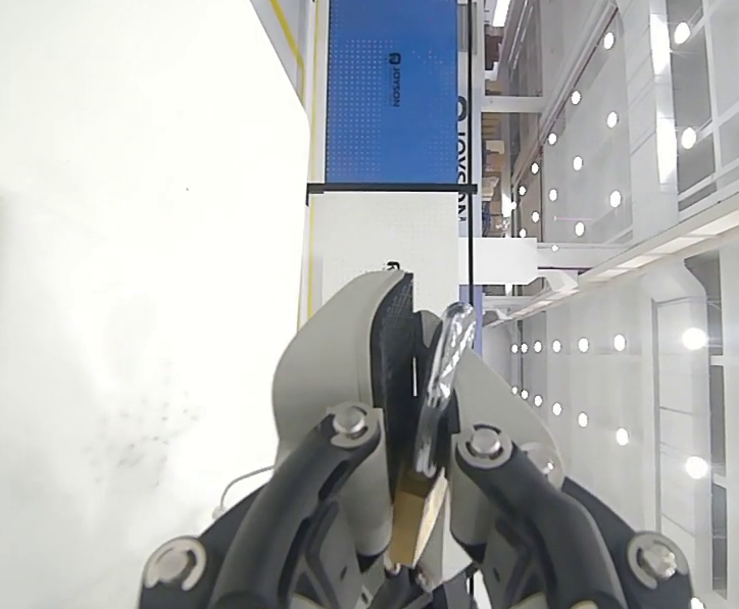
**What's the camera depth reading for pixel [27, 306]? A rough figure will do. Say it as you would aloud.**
Twenty-four centimetres.

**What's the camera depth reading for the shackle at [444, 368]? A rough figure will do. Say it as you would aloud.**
Eleven centimetres.

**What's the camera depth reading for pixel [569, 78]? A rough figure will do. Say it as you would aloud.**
Five hundred eighty-two centimetres.

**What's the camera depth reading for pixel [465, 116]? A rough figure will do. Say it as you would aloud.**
Three hundred thirty centimetres.

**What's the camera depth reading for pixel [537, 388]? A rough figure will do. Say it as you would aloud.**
Six hundred eighty-three centimetres.

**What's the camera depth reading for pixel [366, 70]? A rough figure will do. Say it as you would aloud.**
Three hundred thirty-four centimetres.

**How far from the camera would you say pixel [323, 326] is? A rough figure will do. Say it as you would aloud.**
Eleven centimetres.

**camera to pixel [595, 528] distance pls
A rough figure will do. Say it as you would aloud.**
Seven centimetres.

